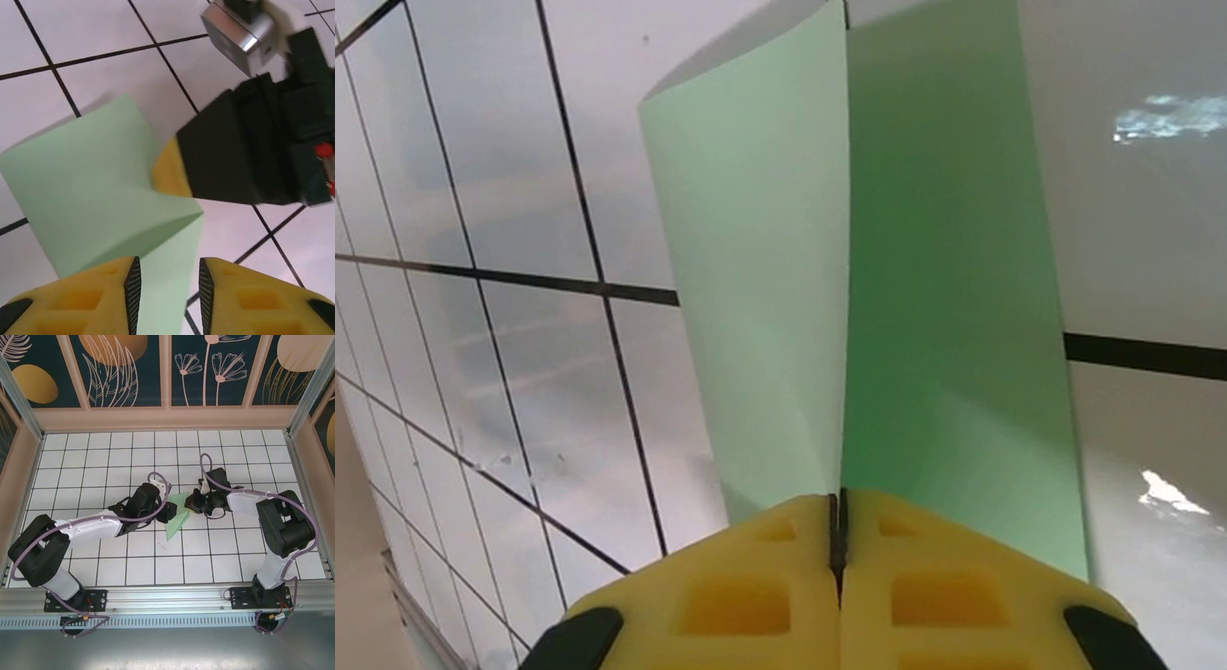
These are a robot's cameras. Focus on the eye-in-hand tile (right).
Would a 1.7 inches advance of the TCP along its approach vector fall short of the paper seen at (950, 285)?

nope

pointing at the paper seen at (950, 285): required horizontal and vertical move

right 0.7 inches, up 0.9 inches

